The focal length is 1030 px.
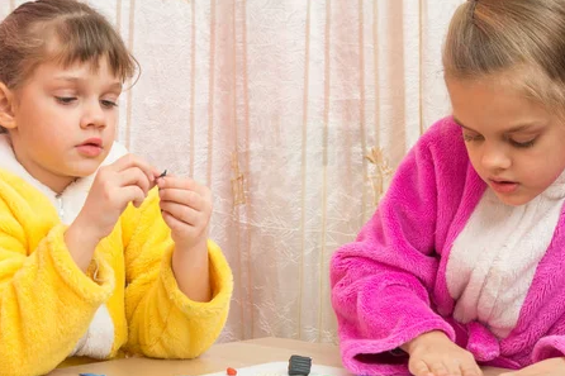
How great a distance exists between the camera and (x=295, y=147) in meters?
1.57

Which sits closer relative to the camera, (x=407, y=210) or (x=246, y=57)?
(x=407, y=210)

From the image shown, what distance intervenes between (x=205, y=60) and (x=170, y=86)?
0.07m

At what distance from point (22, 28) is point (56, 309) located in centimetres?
37

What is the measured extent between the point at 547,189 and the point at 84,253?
48 cm

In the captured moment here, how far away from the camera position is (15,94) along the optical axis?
1.20 meters

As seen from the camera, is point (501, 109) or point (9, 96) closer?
point (501, 109)

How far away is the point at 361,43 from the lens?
1497 millimetres

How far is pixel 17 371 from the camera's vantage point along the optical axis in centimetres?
104

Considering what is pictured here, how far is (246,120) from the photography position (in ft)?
5.32

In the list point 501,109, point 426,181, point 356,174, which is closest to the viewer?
point 501,109

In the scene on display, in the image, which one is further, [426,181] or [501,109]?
[426,181]

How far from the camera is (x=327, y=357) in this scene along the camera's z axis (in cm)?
118

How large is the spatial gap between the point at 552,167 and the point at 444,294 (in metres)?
0.20

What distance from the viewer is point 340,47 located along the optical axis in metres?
1.53

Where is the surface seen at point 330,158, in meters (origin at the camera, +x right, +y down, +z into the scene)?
(0.07, -0.04, 1.53)

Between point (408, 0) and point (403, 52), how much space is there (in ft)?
0.24

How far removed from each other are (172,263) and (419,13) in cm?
51

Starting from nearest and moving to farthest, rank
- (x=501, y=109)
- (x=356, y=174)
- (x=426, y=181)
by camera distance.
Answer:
(x=501, y=109), (x=426, y=181), (x=356, y=174)

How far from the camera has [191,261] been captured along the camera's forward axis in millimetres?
1151

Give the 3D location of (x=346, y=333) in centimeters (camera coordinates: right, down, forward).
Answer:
(7, 16, 114)

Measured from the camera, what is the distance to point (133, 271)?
1260 mm

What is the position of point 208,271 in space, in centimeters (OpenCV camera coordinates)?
(-8, 10, 118)
